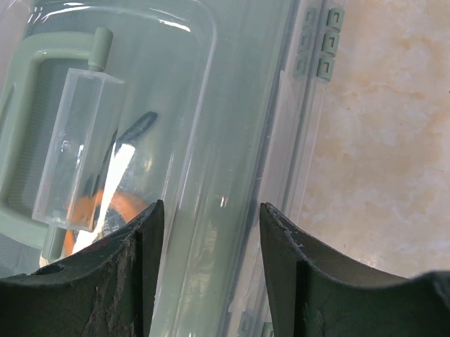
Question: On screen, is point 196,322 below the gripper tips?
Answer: Yes.

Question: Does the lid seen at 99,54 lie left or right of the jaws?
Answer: Left, that's it.

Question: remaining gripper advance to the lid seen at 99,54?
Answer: 6.5 centimeters in the pointing direction.

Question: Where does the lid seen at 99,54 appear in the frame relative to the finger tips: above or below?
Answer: In the frame, the lid seen at 99,54 is above the finger tips.

